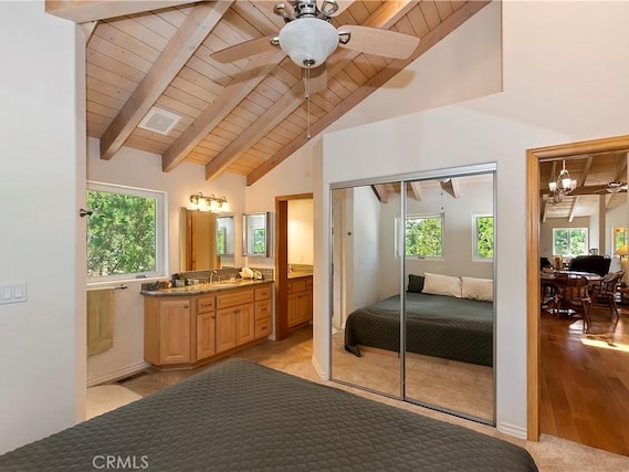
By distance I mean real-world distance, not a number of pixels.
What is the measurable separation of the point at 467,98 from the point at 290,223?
3.60 metres

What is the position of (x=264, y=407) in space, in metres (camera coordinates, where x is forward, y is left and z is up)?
(1.48, 0.23, -0.80)

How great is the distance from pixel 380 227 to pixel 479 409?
5.68 ft

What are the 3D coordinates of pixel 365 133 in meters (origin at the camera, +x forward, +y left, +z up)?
(3.09, -0.49, 0.99)

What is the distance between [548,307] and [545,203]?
558 cm

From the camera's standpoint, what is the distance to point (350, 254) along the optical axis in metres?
3.39

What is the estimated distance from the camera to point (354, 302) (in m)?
3.39

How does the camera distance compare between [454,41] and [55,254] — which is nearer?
[55,254]

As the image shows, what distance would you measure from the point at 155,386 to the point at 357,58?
13.2ft

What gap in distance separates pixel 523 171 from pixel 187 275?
3.68 meters

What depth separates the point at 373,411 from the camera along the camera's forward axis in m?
1.48

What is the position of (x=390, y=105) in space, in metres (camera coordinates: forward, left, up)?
(3.99, -0.95, 1.62)

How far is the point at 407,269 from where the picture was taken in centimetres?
297

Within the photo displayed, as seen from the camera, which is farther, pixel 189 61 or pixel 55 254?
pixel 189 61

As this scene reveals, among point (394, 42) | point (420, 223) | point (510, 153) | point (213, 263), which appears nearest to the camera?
point (394, 42)

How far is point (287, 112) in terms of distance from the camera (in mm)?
3753

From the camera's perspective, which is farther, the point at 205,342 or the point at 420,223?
the point at 205,342

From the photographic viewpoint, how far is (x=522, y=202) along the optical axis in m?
2.34

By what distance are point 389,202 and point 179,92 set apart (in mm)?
2247

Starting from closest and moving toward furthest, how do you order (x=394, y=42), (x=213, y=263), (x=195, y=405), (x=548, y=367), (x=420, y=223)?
(x=195, y=405) → (x=394, y=42) → (x=420, y=223) → (x=548, y=367) → (x=213, y=263)

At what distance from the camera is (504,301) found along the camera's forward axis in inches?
94.9

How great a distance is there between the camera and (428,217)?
9.47 ft

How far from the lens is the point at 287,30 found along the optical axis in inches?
59.6
